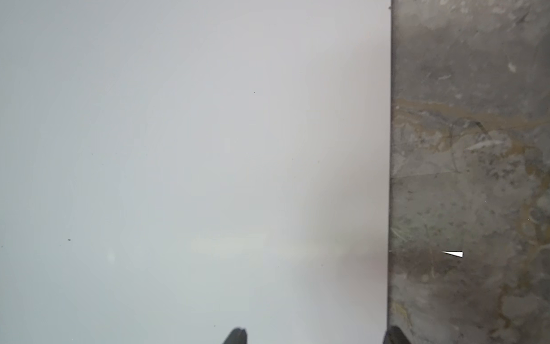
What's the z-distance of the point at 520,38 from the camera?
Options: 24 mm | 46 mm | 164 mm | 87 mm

87 mm

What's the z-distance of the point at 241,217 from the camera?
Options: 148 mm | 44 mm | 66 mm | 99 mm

148 mm

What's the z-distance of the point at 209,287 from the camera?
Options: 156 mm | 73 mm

156 mm

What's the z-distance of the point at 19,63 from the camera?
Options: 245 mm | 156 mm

245 mm

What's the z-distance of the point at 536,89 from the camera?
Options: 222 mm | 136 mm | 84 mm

84 mm

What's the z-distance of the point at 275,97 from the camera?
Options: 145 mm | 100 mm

145 mm

